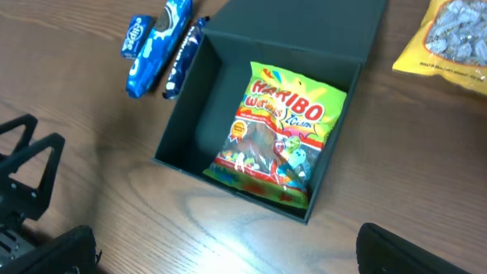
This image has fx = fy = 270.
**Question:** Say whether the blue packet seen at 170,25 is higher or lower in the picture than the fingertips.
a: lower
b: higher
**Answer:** b: higher

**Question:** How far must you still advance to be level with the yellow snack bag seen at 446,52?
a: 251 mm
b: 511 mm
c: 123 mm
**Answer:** a: 251 mm

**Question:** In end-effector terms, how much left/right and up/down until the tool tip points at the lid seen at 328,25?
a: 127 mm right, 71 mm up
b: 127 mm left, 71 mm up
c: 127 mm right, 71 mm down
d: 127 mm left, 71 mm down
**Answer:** a: 127 mm right, 71 mm up

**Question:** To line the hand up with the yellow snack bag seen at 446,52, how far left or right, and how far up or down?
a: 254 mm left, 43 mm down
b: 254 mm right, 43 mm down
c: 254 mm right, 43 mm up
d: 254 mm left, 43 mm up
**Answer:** c: 254 mm right, 43 mm up

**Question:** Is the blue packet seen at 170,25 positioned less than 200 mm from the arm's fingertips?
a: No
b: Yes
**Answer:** a: No

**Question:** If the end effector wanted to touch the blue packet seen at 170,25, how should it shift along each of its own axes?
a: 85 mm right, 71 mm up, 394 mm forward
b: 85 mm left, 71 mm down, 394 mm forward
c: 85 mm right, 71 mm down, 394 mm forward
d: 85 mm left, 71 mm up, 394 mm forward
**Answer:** d: 85 mm left, 71 mm up, 394 mm forward

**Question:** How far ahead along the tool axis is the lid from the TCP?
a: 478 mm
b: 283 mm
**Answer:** b: 283 mm

